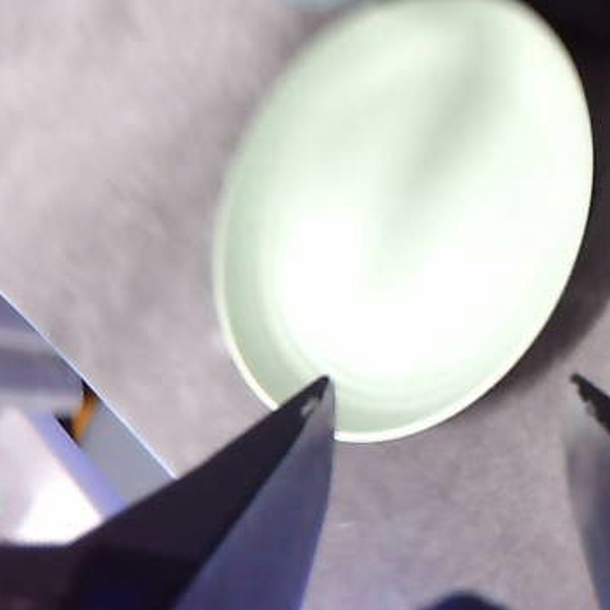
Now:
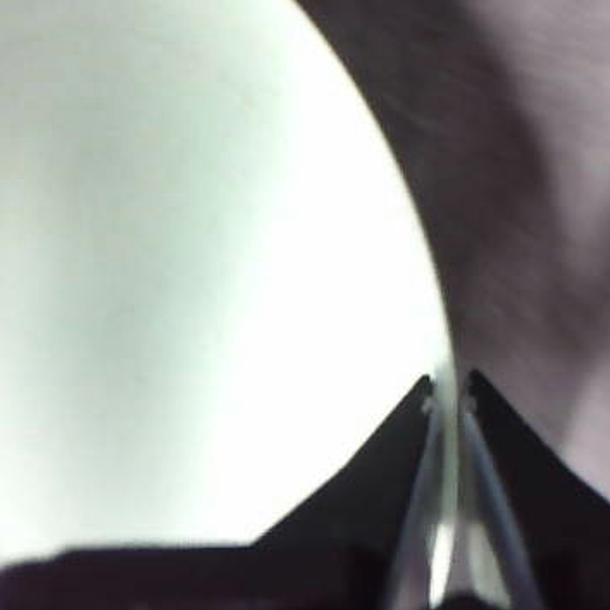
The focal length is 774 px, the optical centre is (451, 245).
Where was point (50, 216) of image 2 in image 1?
[392, 238]
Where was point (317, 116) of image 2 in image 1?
[546, 191]
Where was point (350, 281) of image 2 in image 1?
[547, 273]
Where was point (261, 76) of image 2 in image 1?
[521, 172]
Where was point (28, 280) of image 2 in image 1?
[371, 271]
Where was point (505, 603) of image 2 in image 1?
on the gripper
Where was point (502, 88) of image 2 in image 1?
out of view
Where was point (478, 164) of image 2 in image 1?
out of view
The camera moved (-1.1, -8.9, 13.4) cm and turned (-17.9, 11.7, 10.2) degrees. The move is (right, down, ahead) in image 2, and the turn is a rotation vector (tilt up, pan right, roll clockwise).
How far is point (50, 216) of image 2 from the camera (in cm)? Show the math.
Match in image 1: (392, 238)
Lens distortion: small
With the camera's turn undone = (392, 238) rotated by (17.9, -11.7, -10.2) degrees = (197, 9)
Shift in y = 9 - 216 = -207 px
Pixels from centre = 9 - 245 = -236 px
Depth = (focal length * move down - pixels from centre * move ahead) / shift = (774 * (-8.9) - (-236) * 13.4) / (-207) = (-6888.6 - (-3162.4)) / (-207) = -3726.2 / (-207) = 18.0 cm
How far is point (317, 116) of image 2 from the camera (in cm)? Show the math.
Match in image 1: (546, 191)
Lens distortion: small
With the camera's turn undone = (546, 191) rotated by (17.9, -11.7, -10.2) degrees = (353, -68)
Shift in y = -68 - 116 = -184 px
Pixels from centre = -68 - 245 = -313 px
Depth = (focal length * move down - pixels from centre * move ahead) / shift = (774 * (-8.9) - (-313) * 13.4) / (-184) = (-6888.6 - (-4194.2)) / (-184) = -2694.4 / (-184) = 14.6 cm
